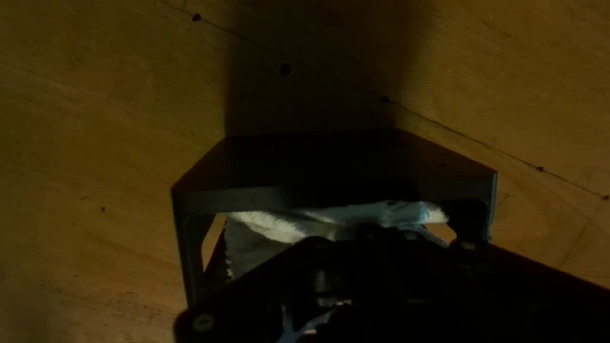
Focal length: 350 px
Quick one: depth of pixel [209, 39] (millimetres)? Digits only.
248
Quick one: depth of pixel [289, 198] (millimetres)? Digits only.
145
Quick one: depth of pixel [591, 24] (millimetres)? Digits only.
258
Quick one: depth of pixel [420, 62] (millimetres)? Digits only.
259
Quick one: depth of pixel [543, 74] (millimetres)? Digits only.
266
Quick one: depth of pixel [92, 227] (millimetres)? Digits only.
283
